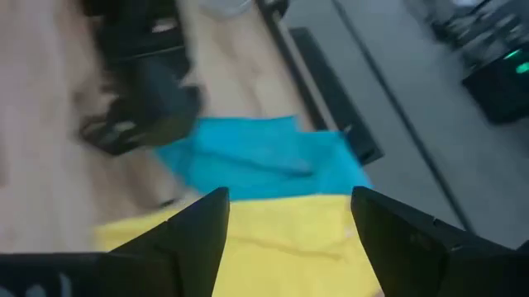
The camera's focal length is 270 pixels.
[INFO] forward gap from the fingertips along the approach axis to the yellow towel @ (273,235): 25.7 centimetres
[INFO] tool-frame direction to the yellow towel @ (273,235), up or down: down
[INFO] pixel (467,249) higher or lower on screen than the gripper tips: lower
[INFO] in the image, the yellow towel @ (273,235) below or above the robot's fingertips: below
